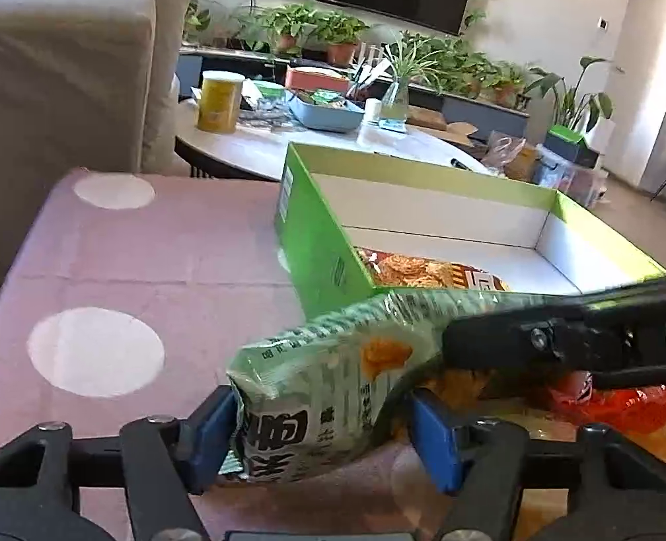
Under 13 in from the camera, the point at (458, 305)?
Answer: Yep.
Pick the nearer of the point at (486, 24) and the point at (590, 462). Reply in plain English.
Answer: The point at (590, 462) is nearer the lens.
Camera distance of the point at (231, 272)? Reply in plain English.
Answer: 12.3 in.
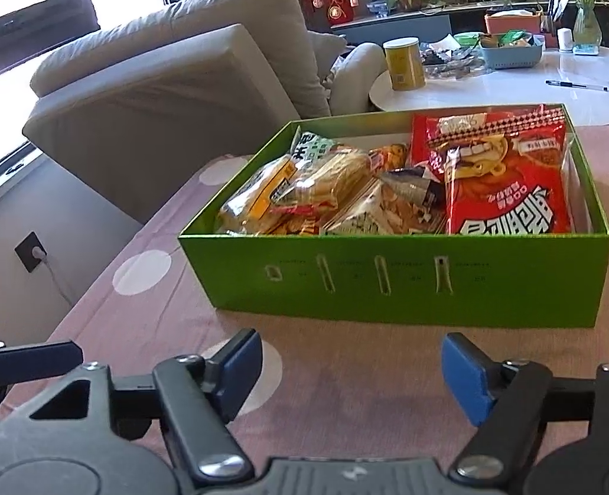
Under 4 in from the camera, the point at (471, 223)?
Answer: Nope.
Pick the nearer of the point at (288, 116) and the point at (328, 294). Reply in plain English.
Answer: The point at (328, 294) is nearer the lens.
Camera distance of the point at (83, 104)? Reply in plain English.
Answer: 26.2 in.
